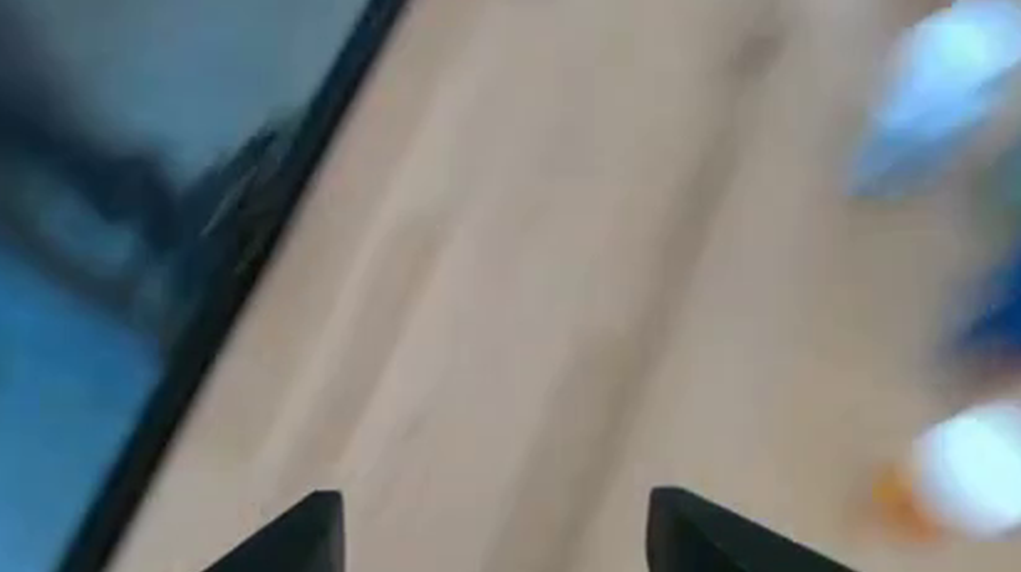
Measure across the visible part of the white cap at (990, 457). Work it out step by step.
Real size ≈ 4.6 cm
Endpoints: (971, 408), (1018, 526)
Size in the image = √((1018 − 971)² + (526 − 408)²) = 127 px
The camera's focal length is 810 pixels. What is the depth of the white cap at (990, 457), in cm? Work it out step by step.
Distance from the camera = focal length × real size ÷ size in the image = 810 × 4.6 ÷ 127 = 29.3 cm
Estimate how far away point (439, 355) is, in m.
0.466
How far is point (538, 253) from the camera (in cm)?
47.7
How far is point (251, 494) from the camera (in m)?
0.456
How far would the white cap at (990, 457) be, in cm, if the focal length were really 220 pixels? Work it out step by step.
Distance from the camera = focal length × real size ÷ size in the image = 220 × 4.6 ÷ 127 = 8.0 cm
